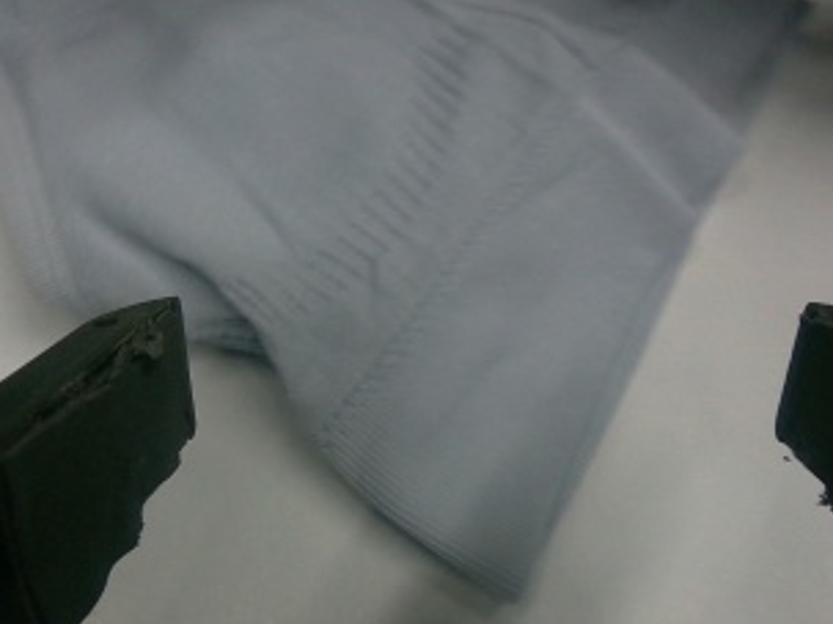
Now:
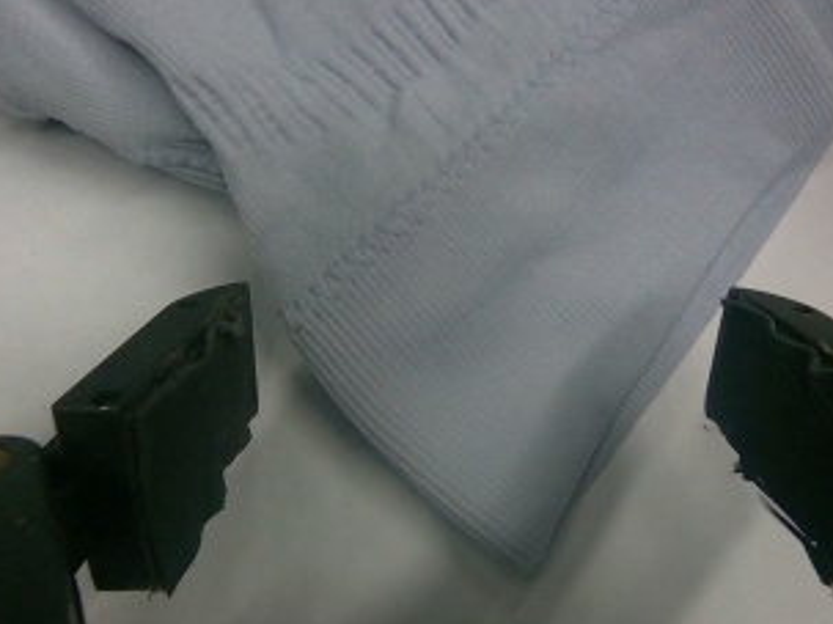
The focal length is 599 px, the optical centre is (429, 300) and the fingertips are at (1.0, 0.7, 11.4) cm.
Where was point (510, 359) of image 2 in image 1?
[483, 442]
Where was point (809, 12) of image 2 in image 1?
[651, 160]
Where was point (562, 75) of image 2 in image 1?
[487, 234]
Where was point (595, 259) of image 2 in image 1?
[533, 359]
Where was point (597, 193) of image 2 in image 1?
[527, 311]
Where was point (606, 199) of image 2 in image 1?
[534, 314]
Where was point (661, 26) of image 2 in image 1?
[550, 187]
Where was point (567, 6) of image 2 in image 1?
[482, 185]
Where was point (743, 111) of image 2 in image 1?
[620, 234]
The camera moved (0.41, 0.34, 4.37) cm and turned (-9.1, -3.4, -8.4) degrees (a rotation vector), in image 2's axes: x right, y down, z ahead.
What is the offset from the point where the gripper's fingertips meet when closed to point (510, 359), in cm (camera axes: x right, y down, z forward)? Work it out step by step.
In image 1: (483, 442)
Lens distortion: small
Corrected for the turn = (483, 442) rotated by (9.1, 3.4, 8.4) degrees = (503, 354)
Parallax in x = 503 - 510 = -7 px, too small to triangulate
Depth by eye: about 11.3 cm
Right of the camera = (x - centre x) * depth / focal length = (510 - 429) * 11.3 / 599 = 1.5 cm
Down from the camera = (y - centre y) * depth / focal length = (359 - 300) * 11.3 / 599 = 1.1 cm
From the fingertips = (right, down, depth) - fingertips = (1.5, 1.1, 11.3) - (1.0, 0.7, 11.4) = (0.5, 0.4, -0.1) cm
If I closed now, would that point be between the fingertips? yes
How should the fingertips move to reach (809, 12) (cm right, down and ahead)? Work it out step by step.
In image 1: (651, 160)
Lens distortion: small
Corrected for the turn = (651, 160) rotated by (9.1, 3.4, 8.4) degrees = (731, 90)
Parallax in x = 731 - 809 = -78 px
Pixels from centre = 731 - 429 = 302 px
Depth = (focal length * move right - pixels from centre * move ahead) / parallax = (599 * 0.41 - 302 * 4.37) / (-78) = (245.59 - 1319.74) / (-78) = -1074.15 / (-78) = 13.8 cm
Right of the camera: about 8.9 cm
Down from the camera: about -6.7 cm
From the fingertips = (right, down, depth) - fingertips = (8.9, -6.7, 13.8) - (1.0, 0.7, 11.4) = (7.9, -7.4, 2.4) cm
If I closed now, would that point be between the fingertips? no
